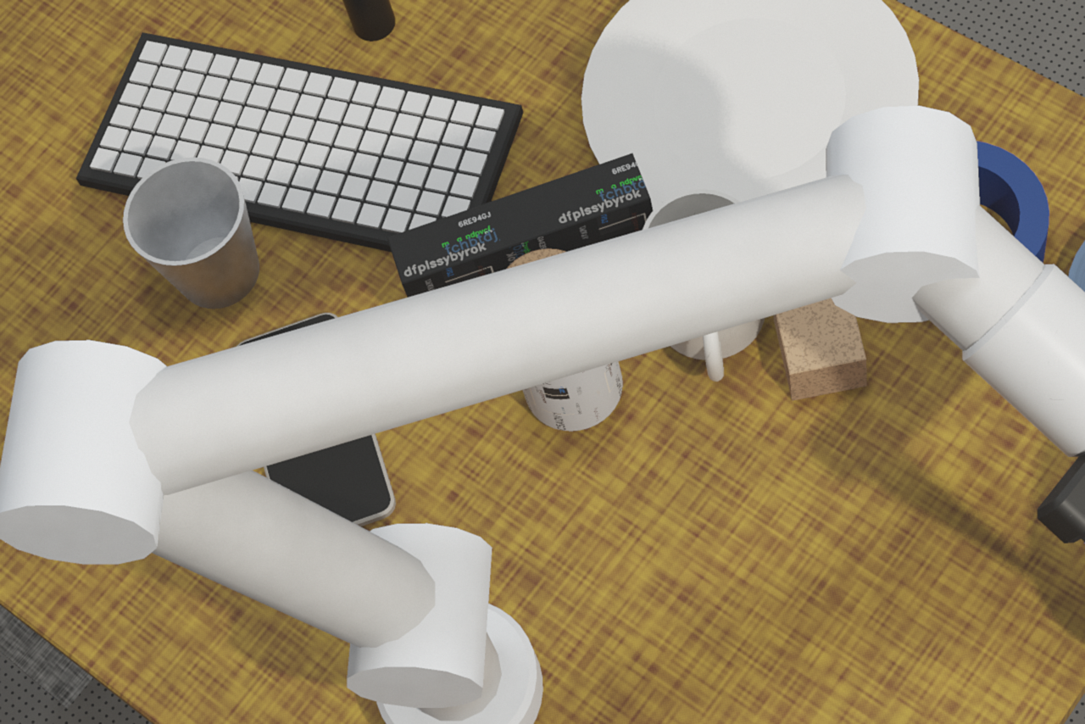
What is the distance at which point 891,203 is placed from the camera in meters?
1.054

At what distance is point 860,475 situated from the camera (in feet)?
4.484

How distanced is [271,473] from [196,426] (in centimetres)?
41.8

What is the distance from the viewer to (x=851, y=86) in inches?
58.64

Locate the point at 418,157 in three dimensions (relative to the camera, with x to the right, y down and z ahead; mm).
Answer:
(-88, -144, 1501)

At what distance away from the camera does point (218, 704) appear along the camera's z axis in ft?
4.463

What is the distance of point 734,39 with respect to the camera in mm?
1522

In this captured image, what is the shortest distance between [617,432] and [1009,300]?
0.398 metres

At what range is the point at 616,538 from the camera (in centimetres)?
137.1

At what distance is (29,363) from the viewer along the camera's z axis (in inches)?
39.91

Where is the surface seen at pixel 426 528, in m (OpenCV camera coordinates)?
(-0.065, 0.094, 1.196)

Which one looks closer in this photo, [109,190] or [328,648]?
[328,648]

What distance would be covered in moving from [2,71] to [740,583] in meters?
0.694

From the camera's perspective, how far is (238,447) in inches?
39.78

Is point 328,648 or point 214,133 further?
point 214,133

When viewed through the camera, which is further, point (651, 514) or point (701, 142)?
point (701, 142)

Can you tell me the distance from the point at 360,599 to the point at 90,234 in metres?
0.507
